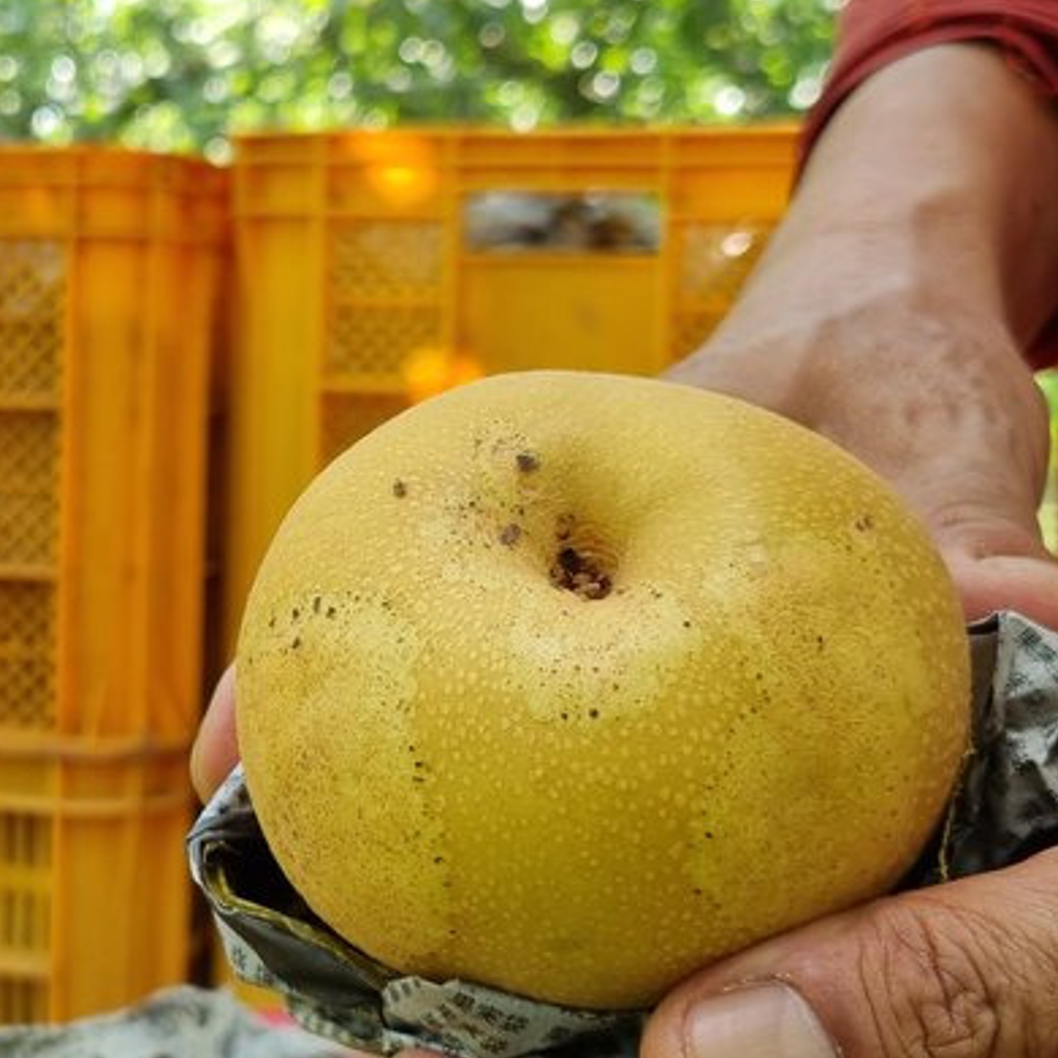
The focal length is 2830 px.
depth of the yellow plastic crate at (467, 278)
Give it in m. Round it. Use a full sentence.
From where the picture was taken, the yellow plastic crate at (467, 278) is about 1.7 m away.
